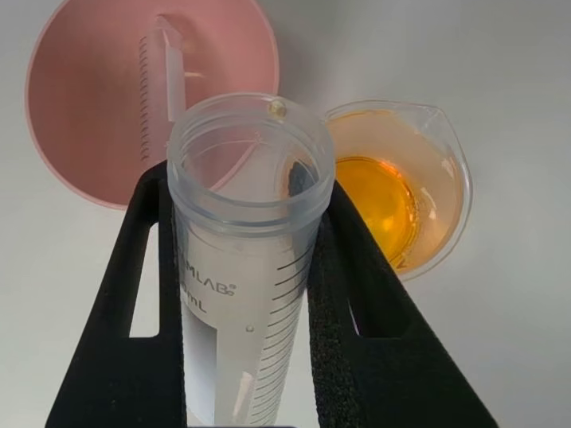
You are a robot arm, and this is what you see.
How far off is the point at (x=192, y=255) from whoever took this picture? No need to be exact.
=> 11 cm
How far off is the point at (x=100, y=166) from whoever took this picture? No need to be exact.
=> 32 cm
How far off is the point at (x=112, y=185) from whoever took this picture? No need to be exact.
=> 31 cm
How far off is the point at (x=536, y=14) from whoever took this picture? No need to be exact.
=> 34 cm
How far off is the point at (x=112, y=157) from whoever took this picture? No need to be exact.
=> 33 cm
